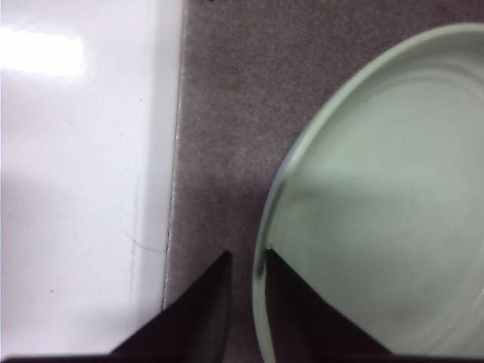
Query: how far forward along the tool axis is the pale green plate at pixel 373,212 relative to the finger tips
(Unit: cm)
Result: 4.5 cm.
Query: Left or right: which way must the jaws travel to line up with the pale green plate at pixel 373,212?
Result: My answer: right.
